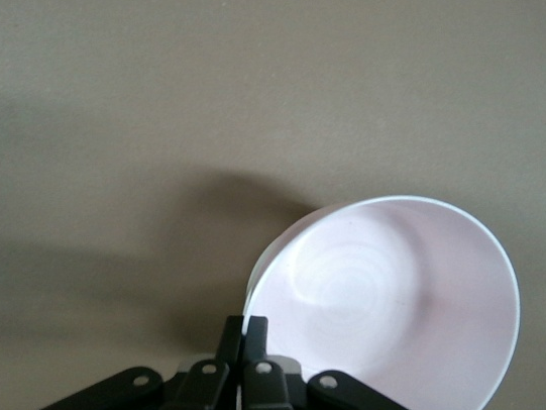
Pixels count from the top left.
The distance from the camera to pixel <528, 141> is 0.272m.
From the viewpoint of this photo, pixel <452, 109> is 0.253m away.
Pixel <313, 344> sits 0.211m from the camera.
